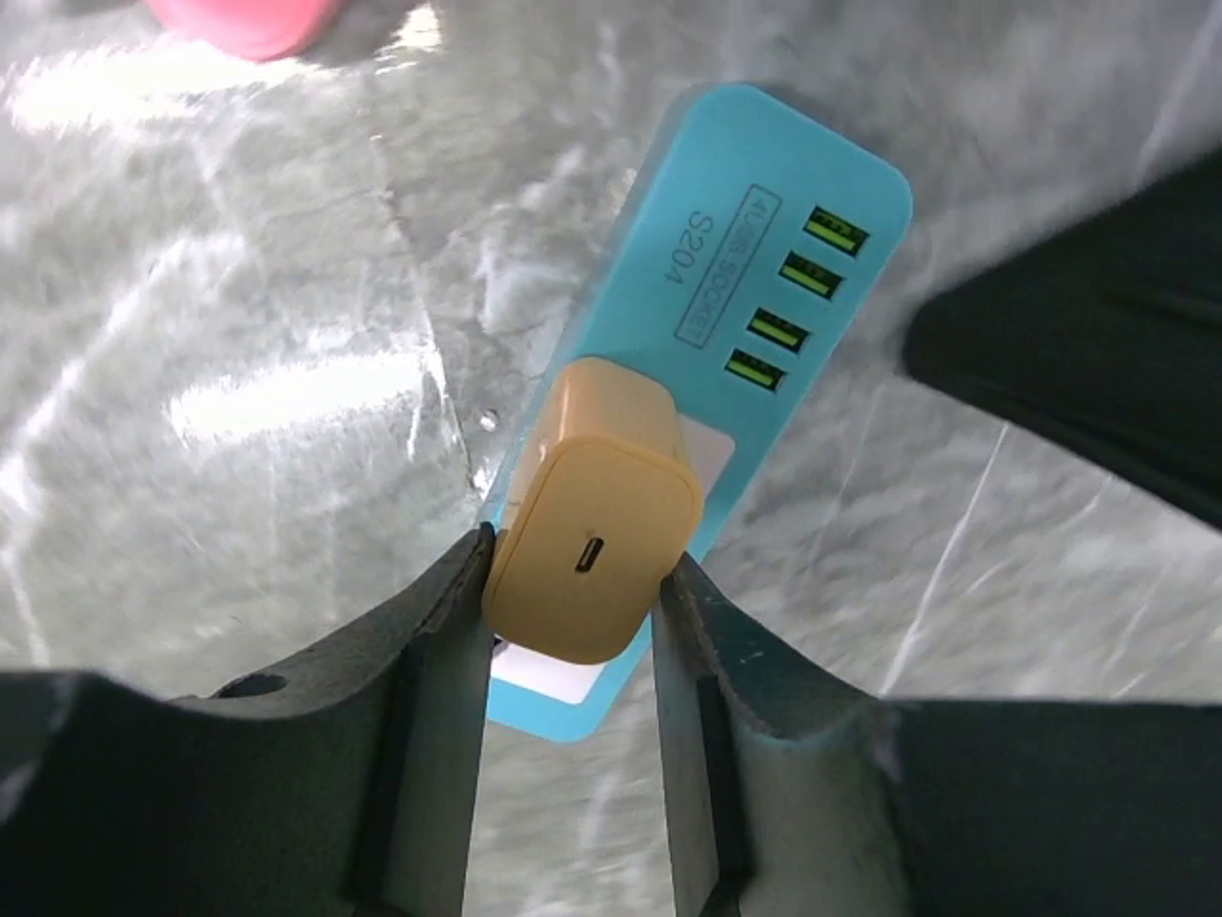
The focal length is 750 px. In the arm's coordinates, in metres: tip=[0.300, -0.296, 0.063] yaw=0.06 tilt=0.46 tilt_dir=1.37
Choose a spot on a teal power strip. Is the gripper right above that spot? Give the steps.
Teal power strip: at (774, 239)
Spot straight below the gripper: (578, 552)
Error right in the image ≈ 0.040 m
Error up in the image ≈ 0.058 m
Image right, in the arm's axes = (cos(yaw), sin(yaw)) = (cos(0.06), sin(0.06)) = (0.998, 0.060)
Image up, in the arm's axes = (-sin(yaw), cos(yaw)) = (-0.060, 0.998)
Move = error right · image right + error up · image up = 0.040 · (0.998, 0.060) + 0.058 · (-0.060, 0.998) = (0.036, 0.060) m
Target = tip + move = (0.300, -0.296) + (0.036, 0.060) = (0.336, -0.236) m
Length of the move = √(0.036² + 0.060²) = 0.070 m
Lined up (within 0.02 m)? 0.070 ≥ 0.02, so no
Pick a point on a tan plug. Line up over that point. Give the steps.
Tan plug: at (592, 512)
Spot straight below the gripper: (578, 552)
Error right in the image ≈ 0.000 m
Error up in the image ≈ 0.022 m
Image right, in the arm's axes = (cos(yaw), sin(yaw)) = (cos(0.06), sin(0.06)) = (0.998, 0.060)
Image up, in the arm's axes = (-sin(yaw), cos(yaw)) = (-0.060, 0.998)
Move = error right · image right + error up · image up = 0.000 · (0.998, 0.060) + 0.022 · (-0.060, 0.998) = (-0.001, 0.022) m
Target = tip + move = (0.300, -0.296) + (-0.001, 0.022) = (0.299, -0.274) m
Length of the move = √((-0.001)² + 0.022²) = 0.022 m
Already lined up (within 0.02 m)? 0.022 ≥ 0.02, so no
